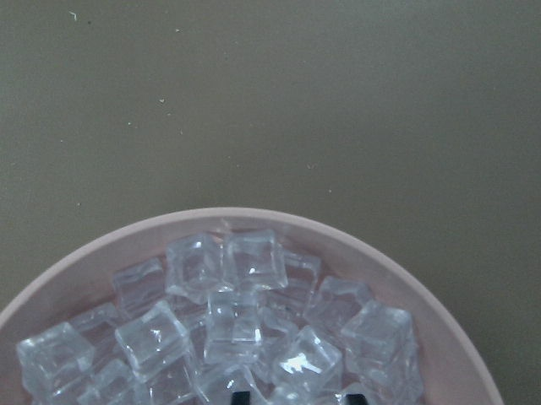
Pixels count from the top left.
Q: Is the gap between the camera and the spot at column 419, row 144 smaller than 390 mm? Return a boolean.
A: True
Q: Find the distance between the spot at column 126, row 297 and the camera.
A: Roughly 169 mm.
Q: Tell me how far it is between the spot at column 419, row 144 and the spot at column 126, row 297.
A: Roughly 192 mm.
